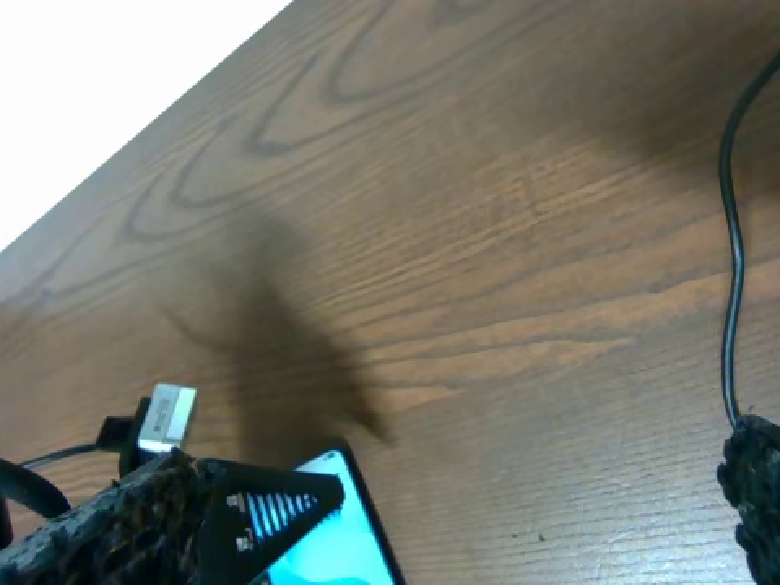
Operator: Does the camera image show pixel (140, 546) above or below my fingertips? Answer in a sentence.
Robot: In the camera image, pixel (140, 546) is below the fingertips.
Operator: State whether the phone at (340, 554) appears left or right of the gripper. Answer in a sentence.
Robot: Relative to the gripper, the phone at (340, 554) is on the left.
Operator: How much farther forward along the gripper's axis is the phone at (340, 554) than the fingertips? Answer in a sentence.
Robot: The remaining forward travel before the fingers are even with the phone at (340, 554) is 6.5 in.
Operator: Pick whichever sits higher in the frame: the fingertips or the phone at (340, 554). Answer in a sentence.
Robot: The fingertips are higher in the frame.
